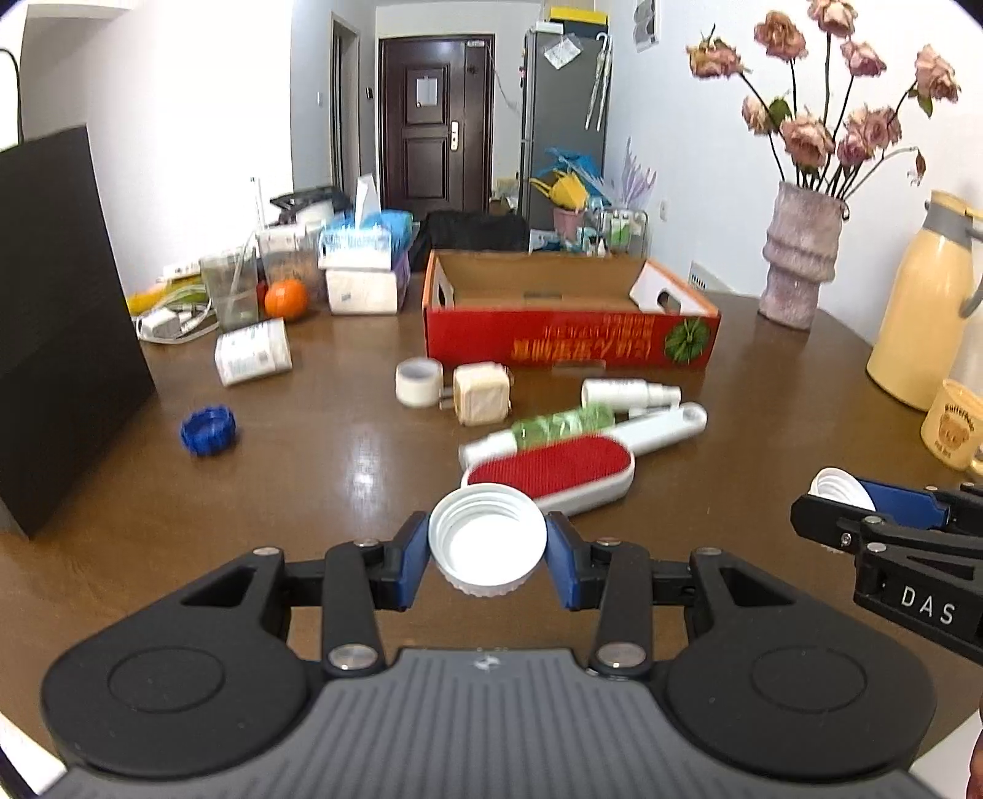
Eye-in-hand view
Taking depth into account, the vase at (799, 259) and the brown table at (308, 480) are 74.2 centimeters apart.
Taking depth into account, the beige cube plug at (483, 394) and the tape roll at (418, 381) are 6.6 centimeters apart.
Taking depth into account, the green-labelled tube at (541, 428) and the white spray bottle at (627, 391) are 10.8 centimeters apart.
Taking depth into account, the blue cap at (209, 431) and the open red cardboard box at (572, 320) are 36.3 centimeters apart.
Taking depth into account, the red lint brush at (553, 471) and the white screw cap at (487, 544) are 16.8 centimeters apart.
